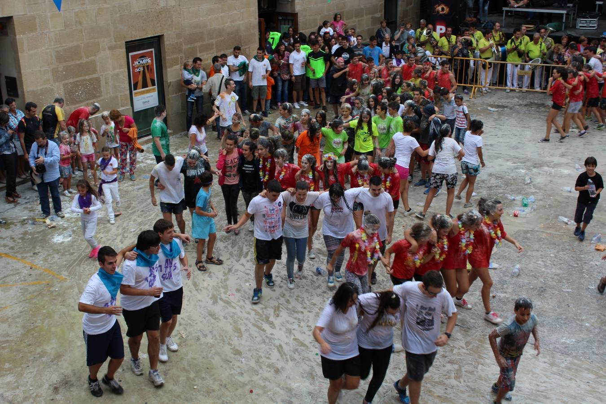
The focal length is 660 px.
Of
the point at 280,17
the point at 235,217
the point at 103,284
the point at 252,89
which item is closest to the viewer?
the point at 103,284

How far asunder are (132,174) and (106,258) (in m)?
6.11

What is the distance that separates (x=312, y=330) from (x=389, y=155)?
3.90 m

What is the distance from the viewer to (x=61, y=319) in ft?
24.8

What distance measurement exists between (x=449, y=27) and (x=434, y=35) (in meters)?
1.40

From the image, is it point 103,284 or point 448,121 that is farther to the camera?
point 448,121

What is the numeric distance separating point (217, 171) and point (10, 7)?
4.63 meters

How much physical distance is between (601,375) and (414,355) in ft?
7.60

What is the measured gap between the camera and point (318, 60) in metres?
15.9

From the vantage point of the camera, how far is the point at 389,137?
1091cm

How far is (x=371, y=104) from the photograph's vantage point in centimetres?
1146

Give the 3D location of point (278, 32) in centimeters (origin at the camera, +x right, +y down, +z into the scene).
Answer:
(-65, -451, 1759)

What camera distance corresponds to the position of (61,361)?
6848 millimetres

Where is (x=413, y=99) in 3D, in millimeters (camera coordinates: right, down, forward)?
(1950, -1800, 11656)

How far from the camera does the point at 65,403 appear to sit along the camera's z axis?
6.26m

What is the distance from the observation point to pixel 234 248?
929 cm

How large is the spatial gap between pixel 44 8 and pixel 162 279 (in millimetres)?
6986

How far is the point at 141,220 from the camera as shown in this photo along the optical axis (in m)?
10.1

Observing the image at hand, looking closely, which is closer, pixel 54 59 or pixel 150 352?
pixel 150 352

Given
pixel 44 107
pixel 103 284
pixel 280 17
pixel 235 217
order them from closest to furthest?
pixel 103 284 < pixel 235 217 < pixel 44 107 < pixel 280 17

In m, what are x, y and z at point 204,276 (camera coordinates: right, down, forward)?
(-1.27, 0.96, 8.49)

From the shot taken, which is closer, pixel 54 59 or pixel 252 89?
pixel 54 59

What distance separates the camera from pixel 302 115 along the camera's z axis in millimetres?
10352
